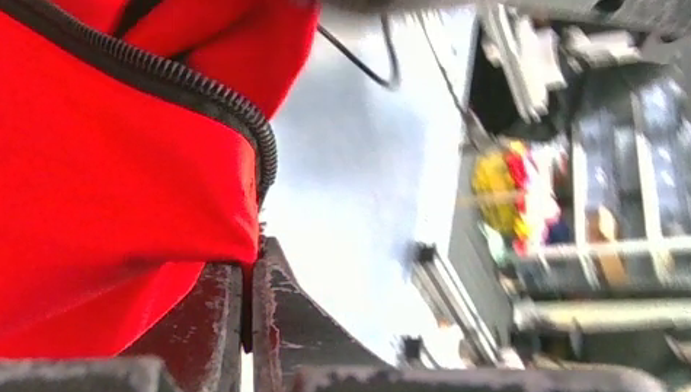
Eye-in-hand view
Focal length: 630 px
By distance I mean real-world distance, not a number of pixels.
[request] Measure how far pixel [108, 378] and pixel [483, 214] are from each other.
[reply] approximately 145.8 inches
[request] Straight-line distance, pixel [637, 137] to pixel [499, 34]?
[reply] approximately 112.2 inches
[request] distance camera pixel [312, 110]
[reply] approximately 22.9 inches
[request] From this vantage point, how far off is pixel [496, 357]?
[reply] approximately 34.2 inches
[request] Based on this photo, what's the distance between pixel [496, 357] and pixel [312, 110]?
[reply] approximately 18.4 inches
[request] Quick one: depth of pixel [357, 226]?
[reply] approximately 25.1 inches
